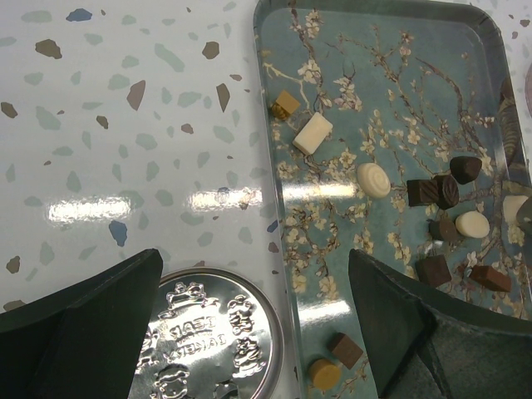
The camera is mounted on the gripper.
Q: Which direction word would mislead someone about where the embossed silver lid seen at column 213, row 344 is relative to the cream block seen at column 314, row 132, right or left?
A: Right.
Q: If the image were displayed upside down on a monitor, which of the embossed silver lid or the cream block seen at column 314, row 132 would a viewer see further down the screen?
A: The cream block.
Q: Which way in the image would the cream block seen at column 314, row 132 need to slide to cover the embossed silver lid, left or right?
A: Left.
Q: If this image were projected onto a see-through screen, is the tray seen at column 407, row 76 on the left or right for viewers behind the screen?
A: Left.
